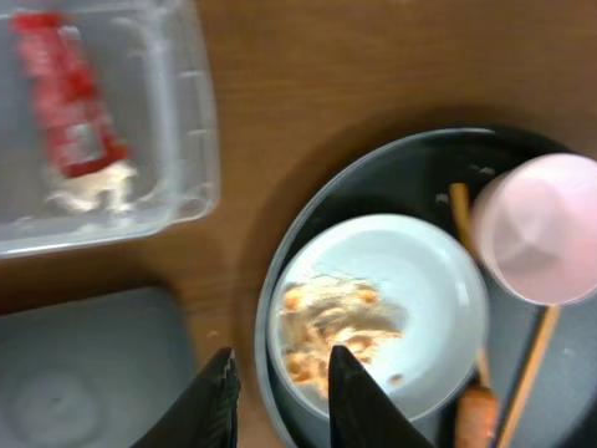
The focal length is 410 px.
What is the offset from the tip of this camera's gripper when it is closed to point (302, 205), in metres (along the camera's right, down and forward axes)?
(0.007, -0.049, 0.254)

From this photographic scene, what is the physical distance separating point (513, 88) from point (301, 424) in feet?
1.163

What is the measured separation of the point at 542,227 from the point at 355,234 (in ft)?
0.572

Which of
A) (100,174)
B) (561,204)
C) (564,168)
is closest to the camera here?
(100,174)

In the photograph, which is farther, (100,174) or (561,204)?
(561,204)

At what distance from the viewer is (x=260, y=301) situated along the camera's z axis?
336 millimetres

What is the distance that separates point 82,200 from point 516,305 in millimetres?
390

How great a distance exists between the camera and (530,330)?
37.9 cm

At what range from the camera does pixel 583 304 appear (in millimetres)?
381

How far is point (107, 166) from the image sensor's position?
0.954 feet

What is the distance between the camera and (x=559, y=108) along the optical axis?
14.43 inches

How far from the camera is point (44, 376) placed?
338mm

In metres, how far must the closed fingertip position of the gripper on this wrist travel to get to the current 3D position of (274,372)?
0.266

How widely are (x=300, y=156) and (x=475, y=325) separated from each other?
0.213 meters

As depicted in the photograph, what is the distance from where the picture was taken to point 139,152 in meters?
0.330

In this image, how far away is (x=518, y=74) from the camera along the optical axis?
360 mm

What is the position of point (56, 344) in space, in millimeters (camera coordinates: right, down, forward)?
(-207, 103, 337)

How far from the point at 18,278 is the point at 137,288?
0.099m

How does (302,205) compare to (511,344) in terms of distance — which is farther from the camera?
(511,344)

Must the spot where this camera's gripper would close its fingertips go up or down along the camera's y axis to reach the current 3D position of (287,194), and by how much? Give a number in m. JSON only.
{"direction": "up", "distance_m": 0.059}

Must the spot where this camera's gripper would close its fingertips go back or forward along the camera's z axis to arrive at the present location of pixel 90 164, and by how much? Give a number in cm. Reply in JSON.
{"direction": "forward", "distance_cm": 19.2}

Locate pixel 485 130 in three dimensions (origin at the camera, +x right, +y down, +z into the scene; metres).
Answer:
(0.157, -0.079, 0.342)

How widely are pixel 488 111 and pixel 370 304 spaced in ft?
0.655

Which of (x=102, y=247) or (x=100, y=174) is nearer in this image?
(x=100, y=174)

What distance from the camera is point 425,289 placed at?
36.1 centimetres

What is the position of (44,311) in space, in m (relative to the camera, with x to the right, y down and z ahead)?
(-0.215, 0.074, 0.333)

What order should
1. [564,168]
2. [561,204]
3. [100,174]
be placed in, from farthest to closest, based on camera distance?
[561,204]
[564,168]
[100,174]
